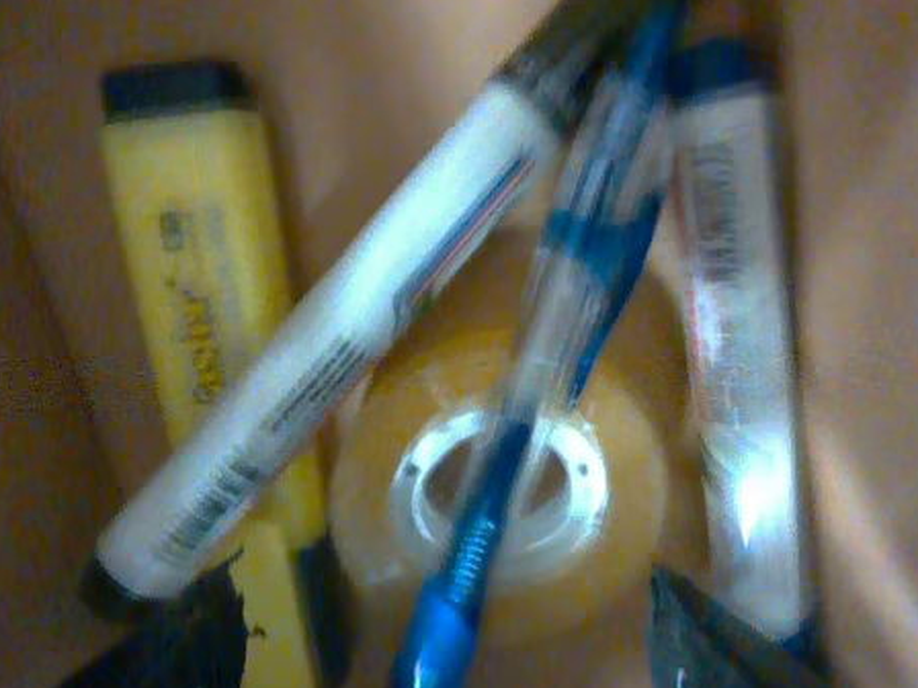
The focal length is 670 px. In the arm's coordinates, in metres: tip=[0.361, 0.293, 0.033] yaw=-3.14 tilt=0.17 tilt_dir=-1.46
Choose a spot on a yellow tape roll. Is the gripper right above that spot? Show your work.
Yellow tape roll: at (585, 529)
Spot straight below the gripper: (449, 561)
Gap right in the picture ~ 0.023 m
Gap up in the picture ~ 0.002 m
Picture right, in the arm's axes = (cos(yaw), sin(yaw)) = (cos(-3.14), sin(-3.14)) = (-1.000, -0.002)
Picture up, in the arm's axes = (-sin(yaw), cos(yaw)) = (0.002, -1.000)
Move = gap right * picture right + gap up * picture up = 0.023 * (-1.000, -0.002) + 0.002 * (0.002, -1.000) = (-0.023, -0.002) m
New position = tip + move = (0.361, 0.293) + (-0.023, -0.002) = (0.338, 0.291) m
Distance to move = sqrt((-0.023)**2 + (-0.002)**2) = 0.023 m
Lined up (within 0.02 m)? 0.023 >= 0.02, so no
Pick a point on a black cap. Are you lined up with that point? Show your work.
Black cap: at (160, 89)
Spot straight below the gripper: (449, 561)
Gap right in the picture ~ -0.045 m
Gap up in the picture ~ 0.073 m
Picture right, in the arm's axes = (cos(yaw), sin(yaw)) = (cos(-3.14), sin(-3.14)) = (-1.000, -0.002)
Picture up, in the arm's axes = (-sin(yaw), cos(yaw)) = (0.002, -1.000)
Move = gap right * picture right + gap up * picture up = -0.045 * (-1.000, -0.002) + 0.073 * (0.002, -1.000) = (0.045, -0.073) m
New position = tip + move = (0.361, 0.293) + (0.045, -0.073) = (0.406, 0.220) m
Distance to move = sqrt(0.045**2 + (-0.073)**2) = 0.086 m
Lined up (within 0.02 m)? 0.086 >= 0.02, so no
